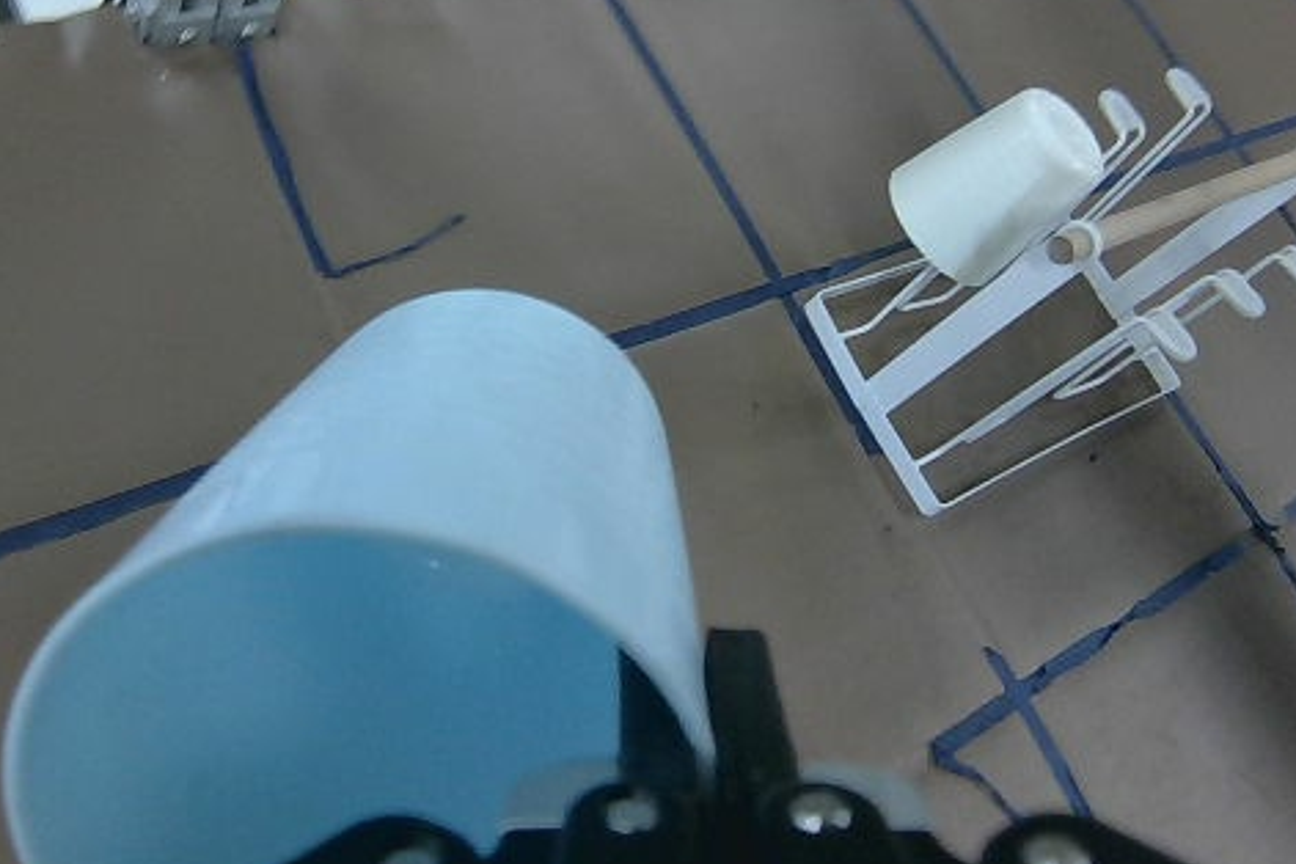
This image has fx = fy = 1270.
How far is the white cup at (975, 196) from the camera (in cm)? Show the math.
Actual span ≈ 9.6 cm
Opposite edges: (917, 244), (1076, 117)
Span in the image = sqrt((1076 - 917)^2 + (244 - 117)^2) = 203 px
Depth = focal length * actual span / span in the image = 1270 * 9.6 / 203 = 60.1 cm
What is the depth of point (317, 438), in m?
0.151
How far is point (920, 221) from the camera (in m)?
0.635
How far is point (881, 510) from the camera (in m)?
0.659
